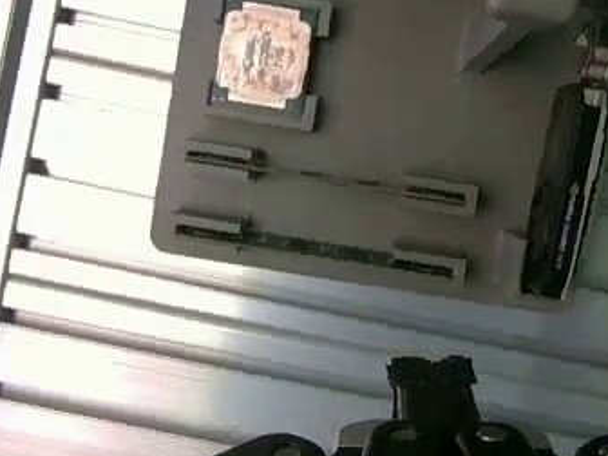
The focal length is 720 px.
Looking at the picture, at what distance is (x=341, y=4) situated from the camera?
34.9 centimetres

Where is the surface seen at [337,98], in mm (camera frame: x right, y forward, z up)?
(17, 354, 65)

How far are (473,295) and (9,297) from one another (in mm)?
239

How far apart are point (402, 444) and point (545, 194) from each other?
220 mm

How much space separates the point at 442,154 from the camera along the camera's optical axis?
0.351 metres

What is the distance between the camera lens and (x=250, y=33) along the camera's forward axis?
13.46 inches

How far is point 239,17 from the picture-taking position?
34.1cm

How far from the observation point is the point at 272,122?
0.348 m

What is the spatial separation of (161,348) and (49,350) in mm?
59

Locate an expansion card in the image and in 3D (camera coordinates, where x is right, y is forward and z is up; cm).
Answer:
[569,176], at (10.7, 27.8, 2.1)

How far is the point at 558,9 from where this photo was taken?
21.2 centimetres

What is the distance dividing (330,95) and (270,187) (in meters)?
0.055

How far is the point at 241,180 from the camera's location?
1.190ft

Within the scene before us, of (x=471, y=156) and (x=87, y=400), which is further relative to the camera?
(x=87, y=400)

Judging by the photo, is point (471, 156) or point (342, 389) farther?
point (342, 389)

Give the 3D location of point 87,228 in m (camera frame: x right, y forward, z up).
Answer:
(-0.110, 0.383, 0.000)

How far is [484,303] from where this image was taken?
361 mm
